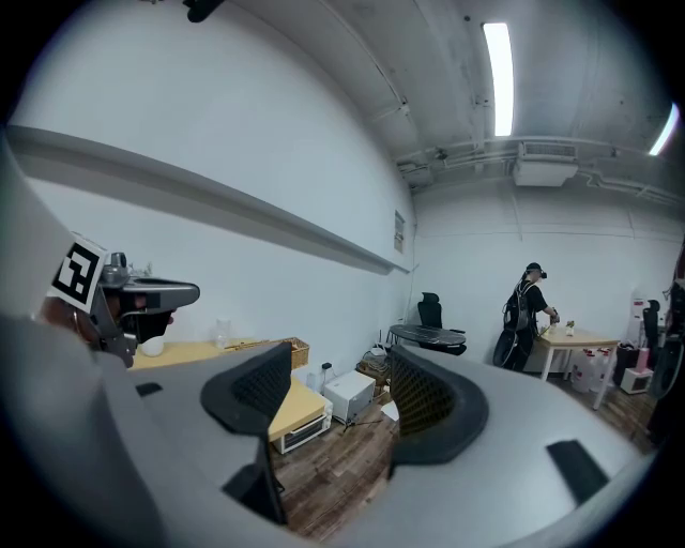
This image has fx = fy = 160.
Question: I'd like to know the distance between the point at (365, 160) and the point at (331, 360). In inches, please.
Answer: 78.9 inches

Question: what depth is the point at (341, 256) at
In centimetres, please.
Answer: 144.9 centimetres

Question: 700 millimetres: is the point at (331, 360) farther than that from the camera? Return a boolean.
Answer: true

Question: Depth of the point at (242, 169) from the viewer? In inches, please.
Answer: 24.2 inches

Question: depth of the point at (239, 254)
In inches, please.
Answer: 30.4 inches

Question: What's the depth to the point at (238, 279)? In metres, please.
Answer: 0.771 metres

